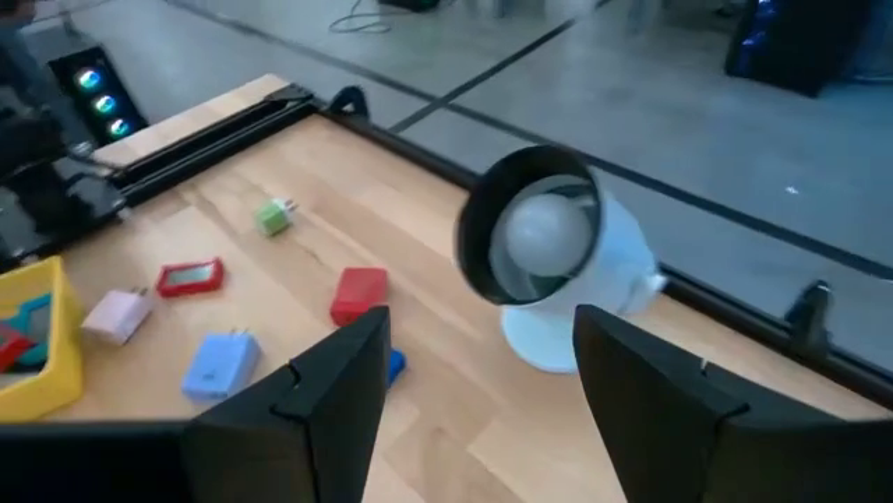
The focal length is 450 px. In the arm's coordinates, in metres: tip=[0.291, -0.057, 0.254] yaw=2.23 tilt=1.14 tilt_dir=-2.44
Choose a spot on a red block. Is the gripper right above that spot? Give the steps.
Red block: pixel (360, 295)
Going straight down, the gripper lands: below the picture
Error right in the picture: about -0.113 m
Error up in the picture: about 0.210 m
Picture right, in the arm's axes = (cos(yaw), sin(yaw)) = (cos(2.23), sin(2.23)) = (-0.612, 0.790)
Picture up, in the arm's axes = (-sin(yaw), cos(yaw)) = (-0.790, -0.612)
Move = error right * picture right + error up * picture up = -0.113 * (-0.612, 0.790) + 0.210 * (-0.790, -0.612) = (-0.097, -0.218) m
Goal = tip + move = (0.291, -0.057) + (-0.097, -0.218) = (0.194, -0.275) m
Length of the move = sqrt((-0.097)^2 + (-0.218)^2) = 0.239 m
Lined up (within 0.02 m)? 0.239 >= 0.02, so no
